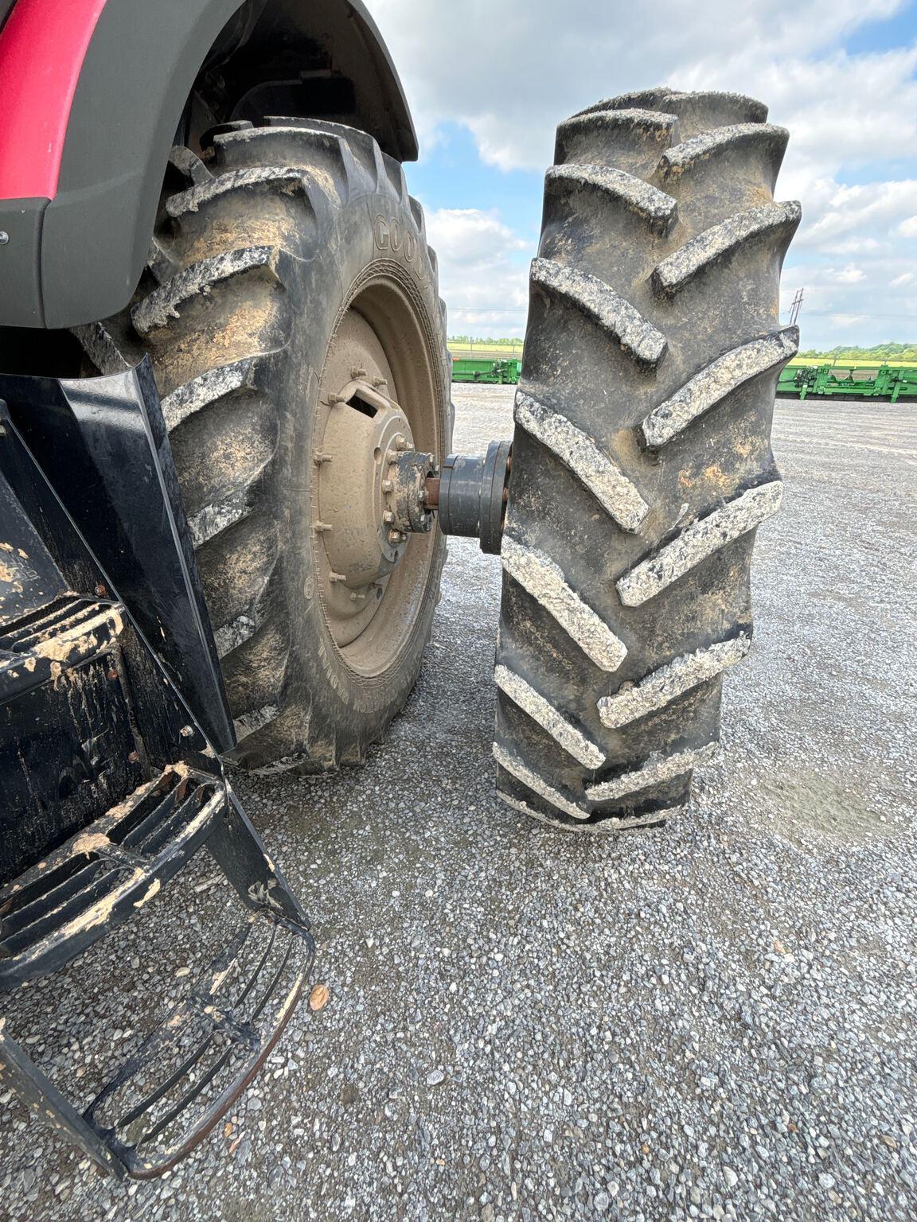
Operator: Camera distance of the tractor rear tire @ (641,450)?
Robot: Looks like 171.8 cm.
